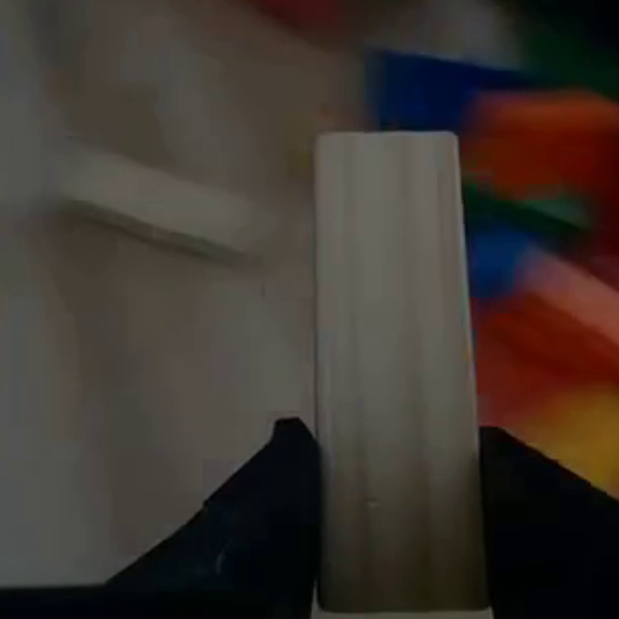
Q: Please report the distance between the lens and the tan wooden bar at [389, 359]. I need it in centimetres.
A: 9.8cm, roughly.
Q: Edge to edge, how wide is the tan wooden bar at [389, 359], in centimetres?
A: About 2.4cm.
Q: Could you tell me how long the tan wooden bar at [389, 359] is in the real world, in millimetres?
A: 76mm end to end.
